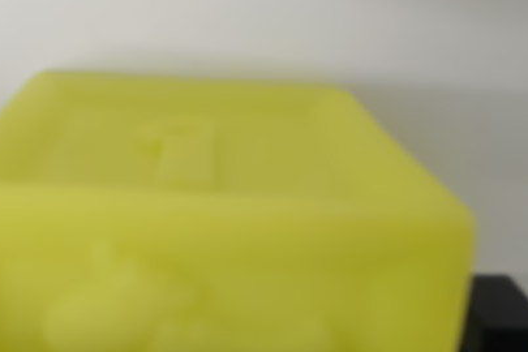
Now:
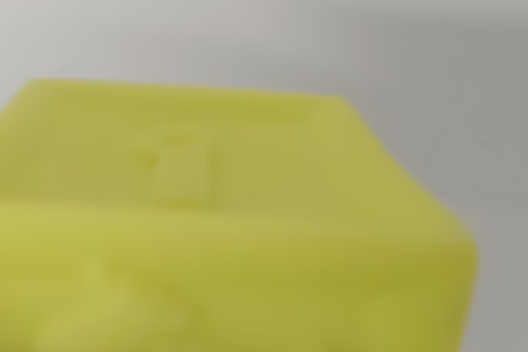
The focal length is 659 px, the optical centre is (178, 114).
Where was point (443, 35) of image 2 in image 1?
out of view
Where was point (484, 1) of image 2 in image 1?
out of view
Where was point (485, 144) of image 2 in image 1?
out of view
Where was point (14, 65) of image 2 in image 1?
out of view
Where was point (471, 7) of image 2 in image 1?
out of view
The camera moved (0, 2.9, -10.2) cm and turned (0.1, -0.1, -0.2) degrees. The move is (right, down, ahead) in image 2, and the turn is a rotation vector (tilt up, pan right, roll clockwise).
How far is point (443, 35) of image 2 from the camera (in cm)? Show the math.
Same point in image 1: out of view, so can't triangulate
Estimated depth ≈ 21.5 cm
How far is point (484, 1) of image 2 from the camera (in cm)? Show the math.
Same point in image 1: out of view, so can't triangulate
Estimated depth ≈ 21.2 cm
